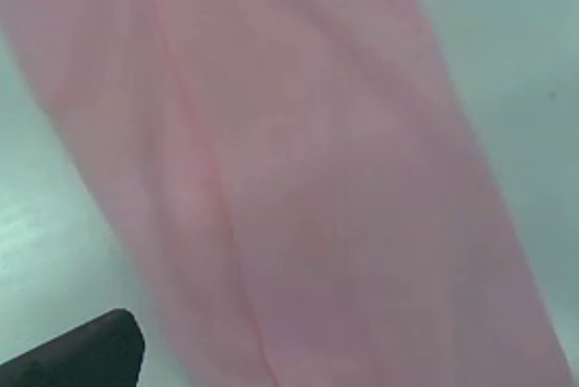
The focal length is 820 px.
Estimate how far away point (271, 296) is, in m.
0.36
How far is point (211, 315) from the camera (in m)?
0.35
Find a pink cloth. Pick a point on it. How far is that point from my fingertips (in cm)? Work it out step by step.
Where the fingertips would meet: at (366, 324), depth ≈ 14.9 cm
Pink cloth: at (222, 38), depth ≈ 35.6 cm
Ahead = object depth - fingertip depth = 35.6 - 14.9 = 20.7 cm
Right of the fingertips ≈ -7.1 cm
Down from the fingertips ≈ -10.2 cm
Straight-line distance = sqrt(ahead^2 + right^2 + down^2) = sqrt(20.7^2 + (-7.1)^2 + (-10.2)^2) = 24.1 cm
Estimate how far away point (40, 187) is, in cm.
33.0
